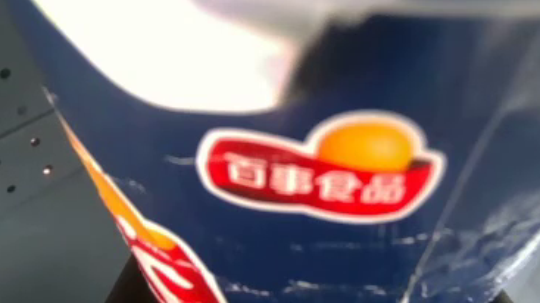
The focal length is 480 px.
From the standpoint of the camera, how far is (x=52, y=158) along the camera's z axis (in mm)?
305

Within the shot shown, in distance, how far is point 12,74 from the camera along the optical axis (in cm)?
26.1

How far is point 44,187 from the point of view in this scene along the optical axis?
31.1 cm

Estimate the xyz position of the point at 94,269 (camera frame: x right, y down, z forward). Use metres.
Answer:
(-0.110, 0.074, 0.291)

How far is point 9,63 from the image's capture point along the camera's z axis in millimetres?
258

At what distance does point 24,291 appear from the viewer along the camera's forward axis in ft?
0.91

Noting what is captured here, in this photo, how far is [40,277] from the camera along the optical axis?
0.28 m

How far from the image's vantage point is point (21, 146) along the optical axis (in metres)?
0.29

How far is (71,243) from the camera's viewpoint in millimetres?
299

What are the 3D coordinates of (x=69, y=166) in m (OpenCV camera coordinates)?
(-0.135, 0.010, 0.318)

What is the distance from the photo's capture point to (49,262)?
28.9cm
